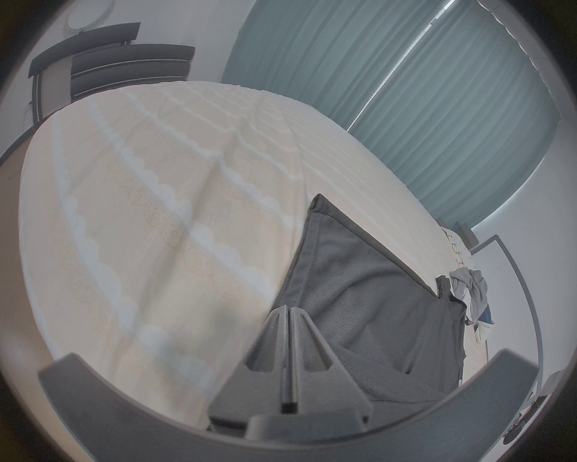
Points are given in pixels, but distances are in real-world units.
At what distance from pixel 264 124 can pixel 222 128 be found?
0.394ft

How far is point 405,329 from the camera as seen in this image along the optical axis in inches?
6.19

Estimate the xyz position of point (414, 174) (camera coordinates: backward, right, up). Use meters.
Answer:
(-1.202, 1.226, 0.550)

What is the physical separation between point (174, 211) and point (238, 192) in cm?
6.8

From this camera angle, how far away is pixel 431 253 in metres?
0.41

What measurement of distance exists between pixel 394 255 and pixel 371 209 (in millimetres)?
117

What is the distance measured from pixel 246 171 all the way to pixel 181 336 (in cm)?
17.6

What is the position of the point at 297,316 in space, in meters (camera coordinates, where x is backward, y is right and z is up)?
(-0.080, 0.005, -0.047)

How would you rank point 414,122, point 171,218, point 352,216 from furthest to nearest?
point 414,122
point 352,216
point 171,218

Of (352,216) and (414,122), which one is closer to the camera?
(352,216)

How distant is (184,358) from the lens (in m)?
0.07

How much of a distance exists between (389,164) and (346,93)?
78.6 centimetres

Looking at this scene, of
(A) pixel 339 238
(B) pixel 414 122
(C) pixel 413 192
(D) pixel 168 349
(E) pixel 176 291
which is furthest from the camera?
(C) pixel 413 192

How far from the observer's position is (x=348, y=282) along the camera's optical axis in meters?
0.15

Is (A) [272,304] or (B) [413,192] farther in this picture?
(B) [413,192]

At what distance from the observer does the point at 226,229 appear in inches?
5.10

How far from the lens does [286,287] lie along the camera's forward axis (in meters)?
0.12

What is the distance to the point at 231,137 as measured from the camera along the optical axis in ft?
0.66

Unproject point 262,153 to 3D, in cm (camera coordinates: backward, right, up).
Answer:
(-22.4, -3.9, 12.0)

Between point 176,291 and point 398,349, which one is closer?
point 176,291

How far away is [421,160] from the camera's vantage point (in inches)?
43.20

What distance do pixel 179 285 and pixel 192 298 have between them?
1.2 centimetres

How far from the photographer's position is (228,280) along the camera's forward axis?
108mm
